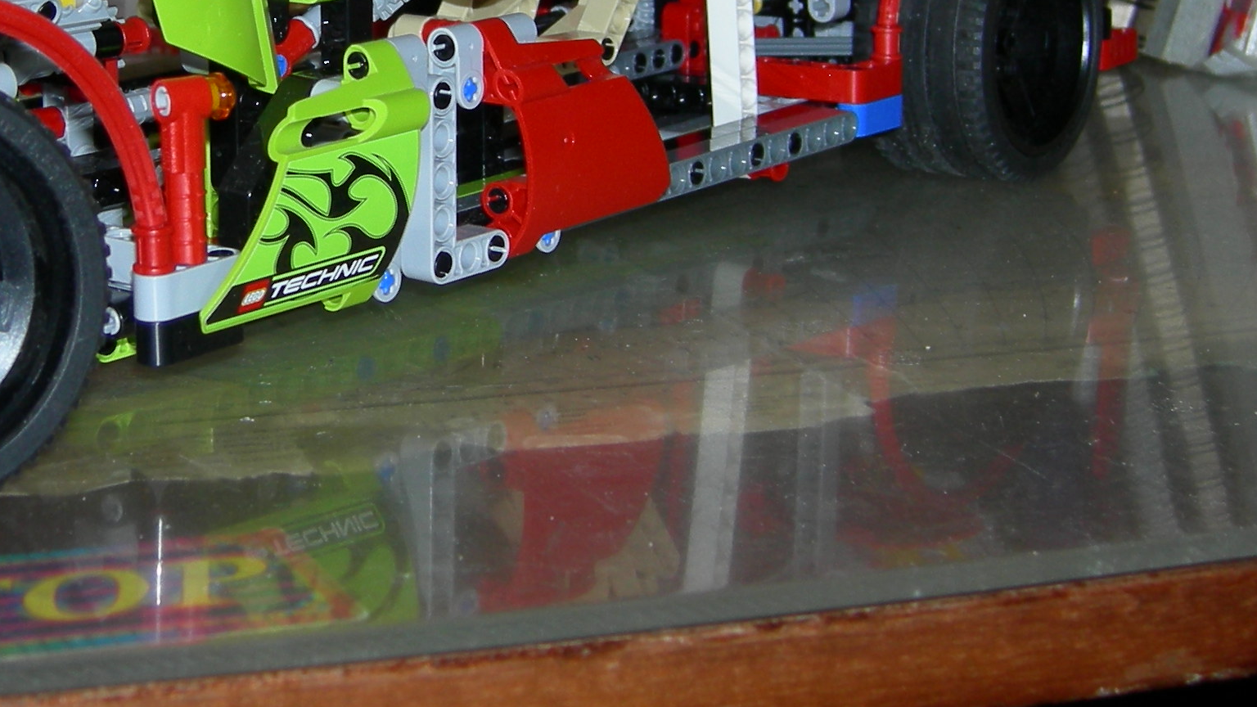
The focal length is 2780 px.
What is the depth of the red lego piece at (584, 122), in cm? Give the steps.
Endpoints: (509, 28), (511, 254)
True size: about 4.5 cm
Size in pixels = sqrt((511 - 509)^2 + (254 - 28)^2) = 226 px
Distance from the camera = focal length * true size / size in pixels = 2780 * 4.5 / 226 = 55.4 cm
